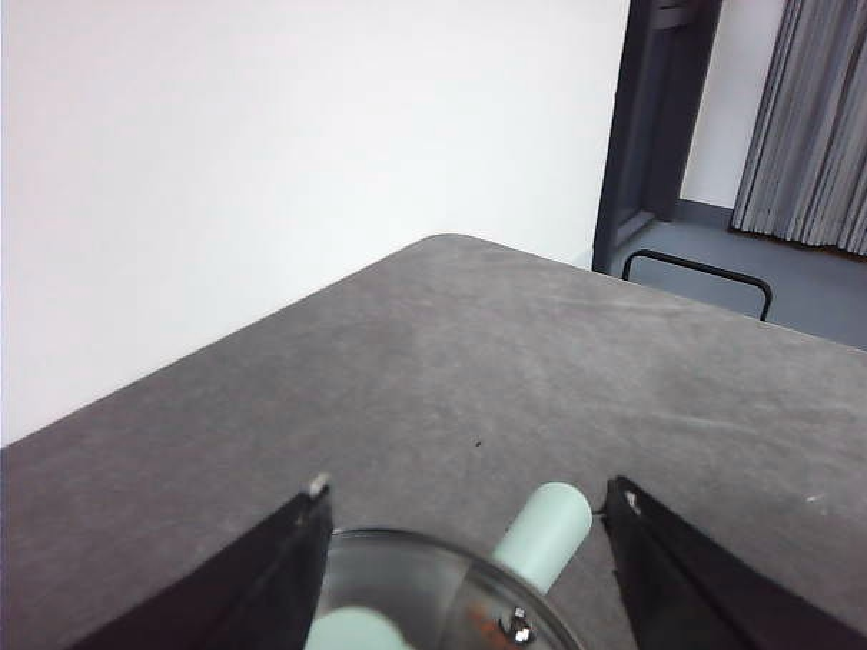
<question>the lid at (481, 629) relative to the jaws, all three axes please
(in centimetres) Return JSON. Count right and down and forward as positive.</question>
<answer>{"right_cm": 0.4, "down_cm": 11.3, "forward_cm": 8.4}</answer>
